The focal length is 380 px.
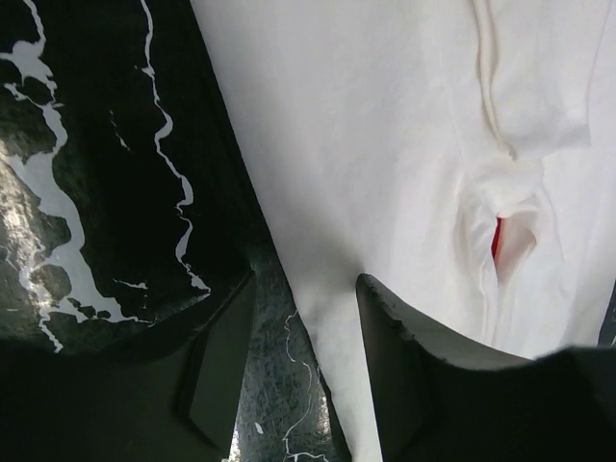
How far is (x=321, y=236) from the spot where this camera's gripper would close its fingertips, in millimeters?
21

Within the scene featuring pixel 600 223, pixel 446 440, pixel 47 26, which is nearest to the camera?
pixel 446 440

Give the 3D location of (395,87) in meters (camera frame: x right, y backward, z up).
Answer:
(0.033, -0.142, 0.056)

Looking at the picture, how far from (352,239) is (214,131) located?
7.2cm

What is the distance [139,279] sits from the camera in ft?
0.435

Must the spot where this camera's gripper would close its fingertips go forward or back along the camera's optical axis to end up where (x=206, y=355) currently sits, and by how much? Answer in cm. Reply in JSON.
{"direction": "back", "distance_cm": 6.6}

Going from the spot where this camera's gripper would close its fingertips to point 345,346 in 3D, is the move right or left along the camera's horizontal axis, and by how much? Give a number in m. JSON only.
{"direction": "right", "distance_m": 0.020}

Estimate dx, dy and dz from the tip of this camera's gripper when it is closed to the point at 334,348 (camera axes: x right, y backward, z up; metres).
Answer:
(0.014, -0.038, -0.038)

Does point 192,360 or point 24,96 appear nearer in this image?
point 192,360

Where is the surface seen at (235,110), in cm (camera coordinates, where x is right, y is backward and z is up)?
(-2.5, -12.4, 4.1)

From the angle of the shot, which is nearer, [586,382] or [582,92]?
[586,382]

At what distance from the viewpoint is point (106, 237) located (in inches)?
4.81

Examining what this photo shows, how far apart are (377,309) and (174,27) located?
3.94 inches

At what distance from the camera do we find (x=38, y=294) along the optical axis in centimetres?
12.0

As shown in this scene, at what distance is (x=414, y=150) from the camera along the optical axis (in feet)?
0.518

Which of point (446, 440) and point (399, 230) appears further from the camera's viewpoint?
point (399, 230)

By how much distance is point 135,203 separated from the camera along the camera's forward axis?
0.122 m

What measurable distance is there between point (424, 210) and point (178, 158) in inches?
4.33

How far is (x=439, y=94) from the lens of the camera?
0.500ft

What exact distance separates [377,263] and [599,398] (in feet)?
0.467

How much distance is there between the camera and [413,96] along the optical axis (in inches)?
5.79

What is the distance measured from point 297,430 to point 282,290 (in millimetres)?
93

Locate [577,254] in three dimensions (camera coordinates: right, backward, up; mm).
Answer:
(183, -254, -14)

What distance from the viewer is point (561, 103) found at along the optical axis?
0.184m

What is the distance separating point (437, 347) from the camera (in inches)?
2.96

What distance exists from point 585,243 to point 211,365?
0.269 metres

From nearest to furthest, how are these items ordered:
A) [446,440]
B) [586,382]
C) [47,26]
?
[586,382], [446,440], [47,26]
